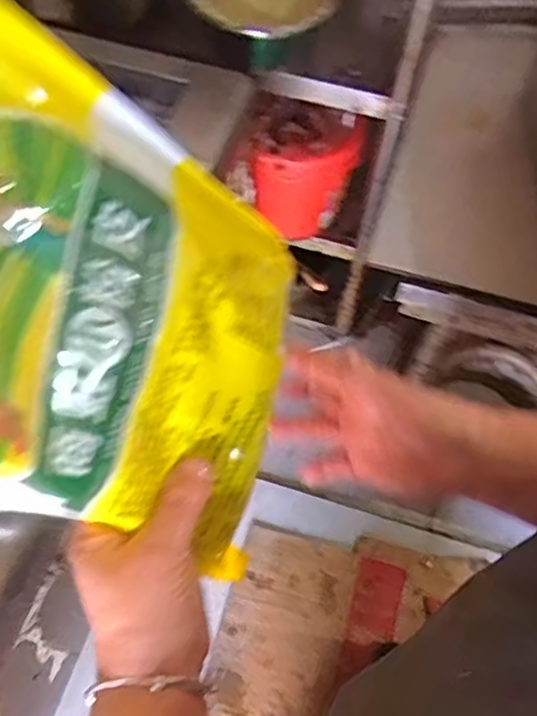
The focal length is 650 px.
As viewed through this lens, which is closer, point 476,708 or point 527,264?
point 476,708

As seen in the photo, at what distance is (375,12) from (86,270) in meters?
1.044

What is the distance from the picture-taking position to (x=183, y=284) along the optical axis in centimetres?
31.7

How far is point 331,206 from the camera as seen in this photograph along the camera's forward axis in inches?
50.35

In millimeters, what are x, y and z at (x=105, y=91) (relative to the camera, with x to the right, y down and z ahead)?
(-73, -116, 298)

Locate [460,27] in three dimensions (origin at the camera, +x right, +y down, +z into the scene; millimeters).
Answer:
(279, -479, 1024)

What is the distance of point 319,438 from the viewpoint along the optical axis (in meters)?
0.484

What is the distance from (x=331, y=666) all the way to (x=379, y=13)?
1181 mm

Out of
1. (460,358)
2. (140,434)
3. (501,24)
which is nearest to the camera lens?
(140,434)

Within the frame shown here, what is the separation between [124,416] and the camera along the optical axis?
0.295 meters

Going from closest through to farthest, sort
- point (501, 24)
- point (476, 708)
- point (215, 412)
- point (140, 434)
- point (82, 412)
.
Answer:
point (476, 708) < point (82, 412) < point (140, 434) < point (215, 412) < point (501, 24)

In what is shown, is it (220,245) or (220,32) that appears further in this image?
(220,32)

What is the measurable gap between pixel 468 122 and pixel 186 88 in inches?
15.03

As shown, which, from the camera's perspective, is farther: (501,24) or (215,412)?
(501,24)

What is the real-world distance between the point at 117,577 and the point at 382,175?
38.09 inches

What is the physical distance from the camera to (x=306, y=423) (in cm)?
48.7

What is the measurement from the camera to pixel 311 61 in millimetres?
1098

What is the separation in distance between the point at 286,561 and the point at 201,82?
3.010ft

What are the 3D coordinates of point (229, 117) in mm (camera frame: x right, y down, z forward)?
(-52, -309, 883)

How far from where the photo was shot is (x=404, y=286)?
0.805 metres

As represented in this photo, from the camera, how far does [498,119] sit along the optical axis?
0.917 meters

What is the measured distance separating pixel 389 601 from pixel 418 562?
0.333 feet

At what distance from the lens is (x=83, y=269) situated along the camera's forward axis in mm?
283
